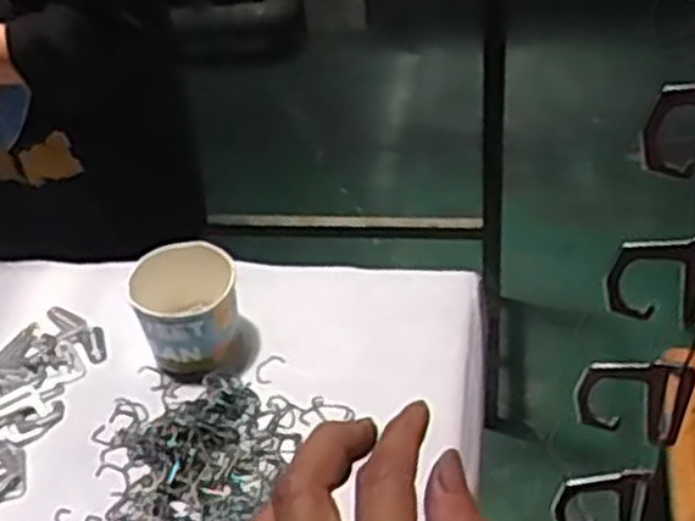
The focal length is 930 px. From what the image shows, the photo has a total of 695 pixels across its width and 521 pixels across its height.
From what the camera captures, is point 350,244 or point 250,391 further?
point 350,244

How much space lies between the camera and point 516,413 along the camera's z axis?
77.35 inches

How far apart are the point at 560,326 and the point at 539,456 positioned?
16.24 inches

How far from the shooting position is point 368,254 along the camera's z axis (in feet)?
6.33

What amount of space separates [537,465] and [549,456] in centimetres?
3.9

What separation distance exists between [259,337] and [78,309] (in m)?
0.19

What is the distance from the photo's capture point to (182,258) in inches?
32.05

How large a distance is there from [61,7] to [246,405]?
0.41 metres

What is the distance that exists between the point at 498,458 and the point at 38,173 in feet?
3.92

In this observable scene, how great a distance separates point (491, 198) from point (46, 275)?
119.0cm

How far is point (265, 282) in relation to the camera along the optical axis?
0.89 m

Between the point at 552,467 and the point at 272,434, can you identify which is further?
the point at 552,467

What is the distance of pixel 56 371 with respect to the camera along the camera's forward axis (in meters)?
0.81

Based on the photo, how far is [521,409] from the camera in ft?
6.48

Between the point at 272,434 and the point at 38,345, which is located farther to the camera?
the point at 38,345

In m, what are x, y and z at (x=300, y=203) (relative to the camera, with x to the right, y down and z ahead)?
(-0.137, -0.166, 2.693)

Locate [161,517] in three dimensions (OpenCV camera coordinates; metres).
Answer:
(-0.135, 0.187, 0.663)

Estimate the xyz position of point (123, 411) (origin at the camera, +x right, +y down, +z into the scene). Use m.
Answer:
(-0.186, 0.126, 0.760)

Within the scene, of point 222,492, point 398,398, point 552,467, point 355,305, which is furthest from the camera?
point 552,467

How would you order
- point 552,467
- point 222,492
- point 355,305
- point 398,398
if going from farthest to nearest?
point 552,467, point 355,305, point 398,398, point 222,492

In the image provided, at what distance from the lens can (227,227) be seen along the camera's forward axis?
192.3 centimetres

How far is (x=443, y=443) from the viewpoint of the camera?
0.74 m

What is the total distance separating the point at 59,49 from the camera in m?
0.88
